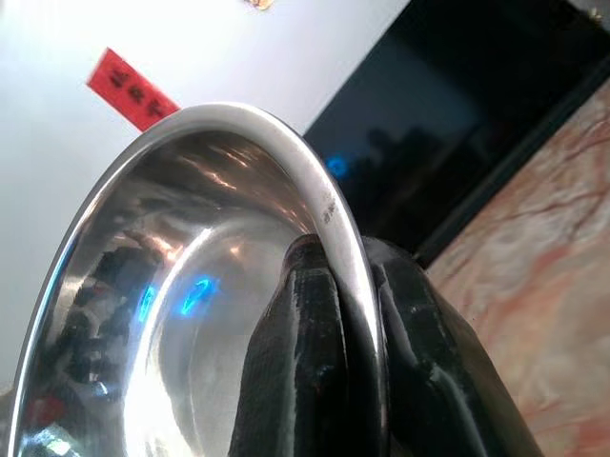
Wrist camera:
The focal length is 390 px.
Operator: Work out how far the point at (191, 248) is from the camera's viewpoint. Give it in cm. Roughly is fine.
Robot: About 17cm.
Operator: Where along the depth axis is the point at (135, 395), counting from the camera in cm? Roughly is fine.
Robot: About 16cm.
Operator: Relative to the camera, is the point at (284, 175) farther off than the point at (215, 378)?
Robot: No.
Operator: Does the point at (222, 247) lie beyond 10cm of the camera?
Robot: Yes.
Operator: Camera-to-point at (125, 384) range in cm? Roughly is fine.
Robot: About 17cm.
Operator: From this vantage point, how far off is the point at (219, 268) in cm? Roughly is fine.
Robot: About 16cm.
